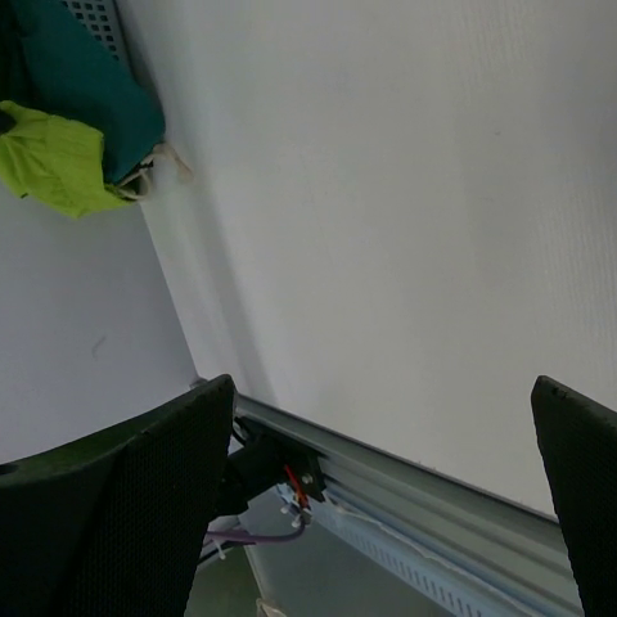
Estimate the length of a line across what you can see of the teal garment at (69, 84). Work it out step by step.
Actual size: about 9.3 cm
Endpoints: (43, 111), (105, 49)
Size in the image = sqrt((105 - 43)^2 + (111 - 49)^2) = 88 px
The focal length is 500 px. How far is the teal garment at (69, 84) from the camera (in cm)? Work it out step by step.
Depth = focal length * actual size / size in the image = 500 * 9.3 / 88 = 52.8 cm
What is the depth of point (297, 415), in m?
0.587
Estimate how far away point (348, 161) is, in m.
0.371
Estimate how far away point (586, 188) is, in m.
0.245
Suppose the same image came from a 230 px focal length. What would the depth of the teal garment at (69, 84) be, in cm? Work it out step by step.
Depth = focal length * actual size / size in the image = 230 * 9.3 / 88 = 24.3 cm
